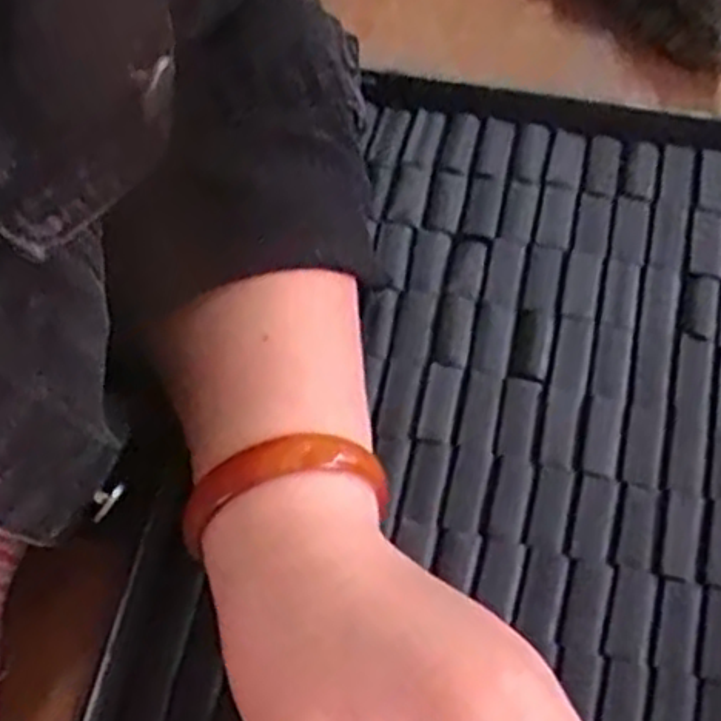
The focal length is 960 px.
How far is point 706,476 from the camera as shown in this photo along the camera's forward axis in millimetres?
349

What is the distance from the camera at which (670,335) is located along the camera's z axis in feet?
1.239

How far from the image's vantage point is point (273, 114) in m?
0.318

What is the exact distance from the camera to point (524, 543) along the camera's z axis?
335 millimetres

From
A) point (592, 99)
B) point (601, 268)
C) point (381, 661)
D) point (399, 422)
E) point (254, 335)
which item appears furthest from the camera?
point (592, 99)

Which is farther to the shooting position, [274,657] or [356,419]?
[356,419]

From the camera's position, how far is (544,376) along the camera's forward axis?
0.368m

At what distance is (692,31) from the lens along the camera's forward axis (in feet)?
1.431

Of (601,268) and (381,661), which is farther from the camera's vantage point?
(601,268)

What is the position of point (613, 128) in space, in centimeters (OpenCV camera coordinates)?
(11.0, -10.1, 43.2)

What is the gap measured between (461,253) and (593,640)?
159 mm

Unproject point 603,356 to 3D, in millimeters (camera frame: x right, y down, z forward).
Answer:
(92, -1, 373)

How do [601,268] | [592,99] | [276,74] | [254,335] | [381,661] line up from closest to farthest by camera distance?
[381,661], [254,335], [276,74], [601,268], [592,99]

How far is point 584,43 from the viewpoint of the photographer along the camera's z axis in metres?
0.466

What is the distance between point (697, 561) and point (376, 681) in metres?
0.155

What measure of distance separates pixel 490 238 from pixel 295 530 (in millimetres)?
188

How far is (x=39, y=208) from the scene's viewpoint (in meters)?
0.214

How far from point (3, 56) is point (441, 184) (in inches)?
9.33

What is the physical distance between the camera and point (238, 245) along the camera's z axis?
1.005ft

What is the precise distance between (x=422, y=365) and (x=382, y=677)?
16.2 cm

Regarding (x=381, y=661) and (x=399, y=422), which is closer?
(x=381, y=661)

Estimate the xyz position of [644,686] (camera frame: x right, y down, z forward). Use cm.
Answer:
(9.2, 10.6, 31.4)

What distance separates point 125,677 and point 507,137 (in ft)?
0.883
